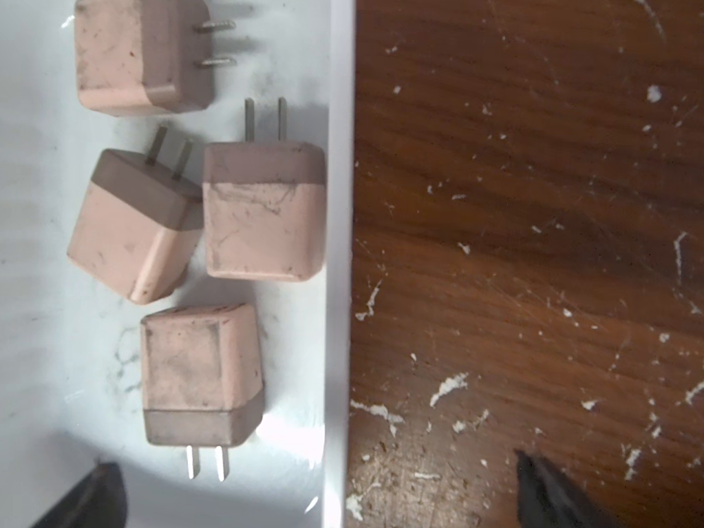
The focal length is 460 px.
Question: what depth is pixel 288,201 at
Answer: I'd estimate 15.4 centimetres.

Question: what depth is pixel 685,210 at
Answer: I'd estimate 17.0 centimetres.

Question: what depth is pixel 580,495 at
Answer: I'd estimate 8.4 centimetres.

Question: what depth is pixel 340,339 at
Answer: I'd estimate 11.7 centimetres.

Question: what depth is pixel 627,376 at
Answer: I'd estimate 17.8 centimetres.

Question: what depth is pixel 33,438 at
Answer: I'd estimate 19.5 centimetres.

